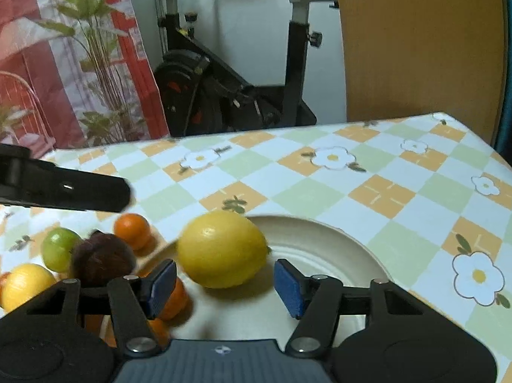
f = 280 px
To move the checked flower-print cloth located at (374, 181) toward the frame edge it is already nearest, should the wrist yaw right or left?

Left.

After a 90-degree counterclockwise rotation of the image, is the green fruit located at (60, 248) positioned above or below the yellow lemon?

Below.

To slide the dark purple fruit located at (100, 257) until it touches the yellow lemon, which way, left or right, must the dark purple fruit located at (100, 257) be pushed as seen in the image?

Right.

